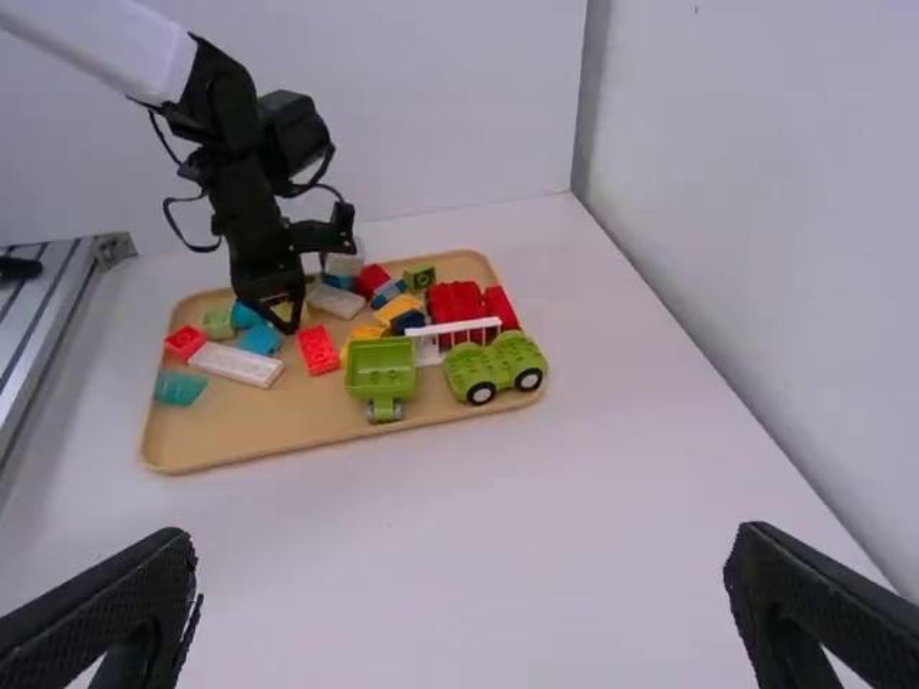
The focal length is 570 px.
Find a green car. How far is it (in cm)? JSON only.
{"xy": [511, 362], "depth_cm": 54.1}
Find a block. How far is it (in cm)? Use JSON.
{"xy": [313, 340], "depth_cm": 59.9}
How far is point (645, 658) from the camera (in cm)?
37.3
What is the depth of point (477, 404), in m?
0.538
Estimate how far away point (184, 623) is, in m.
0.093
